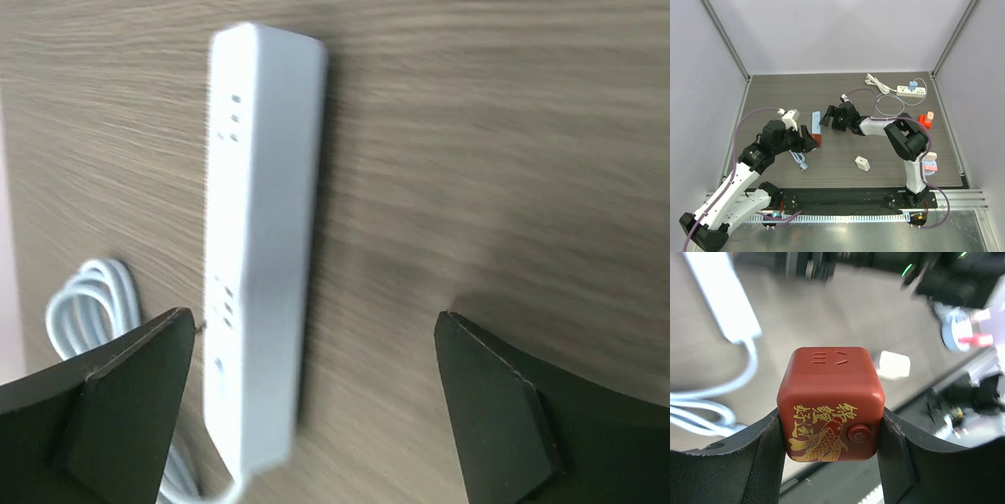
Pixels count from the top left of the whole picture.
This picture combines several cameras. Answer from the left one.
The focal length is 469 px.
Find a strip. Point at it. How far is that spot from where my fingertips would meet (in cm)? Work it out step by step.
Where the fingertips would meet: pixel (312, 321), depth ≈ 14.9 cm
Strip: pixel (259, 230), depth ≈ 16.5 cm
Ahead = object depth − fingertip depth = 16.5 − 14.9 = 1.6 cm
Right of the fingertips ≈ -1.9 cm
Down from the fingertips ≈ -3.0 cm
Distance = √(ahead² + right² + down²) = √(1.6² + (-1.9)² + (-3.0)²) = 3.9 cm
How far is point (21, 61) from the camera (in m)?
0.40
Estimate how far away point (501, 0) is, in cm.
12.6
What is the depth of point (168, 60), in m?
0.24
